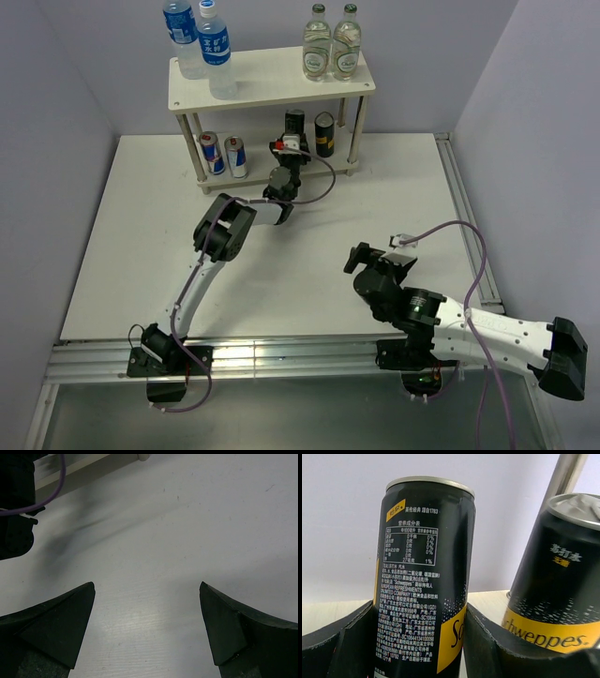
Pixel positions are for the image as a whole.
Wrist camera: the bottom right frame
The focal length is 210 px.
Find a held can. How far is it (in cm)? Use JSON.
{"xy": [424, 585], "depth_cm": 10.2}
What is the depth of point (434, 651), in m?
0.106
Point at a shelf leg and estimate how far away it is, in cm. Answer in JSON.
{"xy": [568, 473], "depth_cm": 20.4}
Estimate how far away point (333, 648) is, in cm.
7.6
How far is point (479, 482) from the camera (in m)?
0.240
